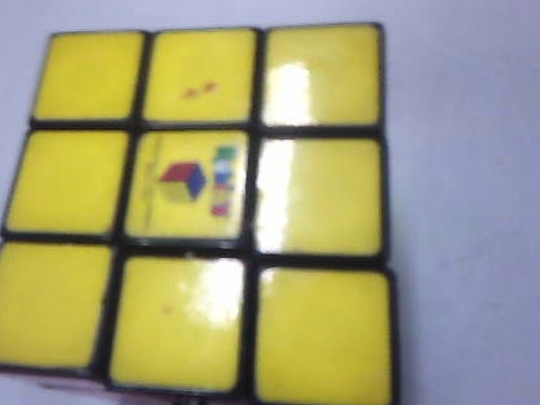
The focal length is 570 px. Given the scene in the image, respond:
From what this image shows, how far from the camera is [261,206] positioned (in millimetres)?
81

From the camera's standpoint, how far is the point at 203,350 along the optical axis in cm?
7.5

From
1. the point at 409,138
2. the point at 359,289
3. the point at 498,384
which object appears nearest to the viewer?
the point at 359,289

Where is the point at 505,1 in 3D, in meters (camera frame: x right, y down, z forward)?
(0.062, -0.053, 0.153)

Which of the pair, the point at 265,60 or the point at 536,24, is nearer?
the point at 265,60

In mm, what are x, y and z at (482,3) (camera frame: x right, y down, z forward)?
(56, -53, 154)

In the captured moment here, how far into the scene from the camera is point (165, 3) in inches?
6.56

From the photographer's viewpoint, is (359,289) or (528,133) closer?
(359,289)

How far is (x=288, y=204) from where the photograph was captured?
0.263 ft

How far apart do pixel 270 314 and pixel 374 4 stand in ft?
0.365

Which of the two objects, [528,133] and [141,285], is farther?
[528,133]

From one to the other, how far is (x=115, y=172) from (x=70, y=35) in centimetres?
3.1

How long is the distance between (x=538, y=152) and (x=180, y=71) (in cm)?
9.1

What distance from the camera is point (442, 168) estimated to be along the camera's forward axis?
14.0 cm

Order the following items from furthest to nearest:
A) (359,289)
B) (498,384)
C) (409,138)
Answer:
(409,138) > (498,384) > (359,289)

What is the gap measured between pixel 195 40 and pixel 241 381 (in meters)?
0.055

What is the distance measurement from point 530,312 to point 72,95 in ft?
0.341

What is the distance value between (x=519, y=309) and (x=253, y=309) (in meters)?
0.076

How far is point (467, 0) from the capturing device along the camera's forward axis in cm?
15.4

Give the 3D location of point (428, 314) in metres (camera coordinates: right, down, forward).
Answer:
(0.035, 0.025, 0.129)

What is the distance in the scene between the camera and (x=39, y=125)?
9.2 centimetres

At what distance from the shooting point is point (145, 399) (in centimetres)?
12.8

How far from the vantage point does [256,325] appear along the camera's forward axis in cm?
7.5
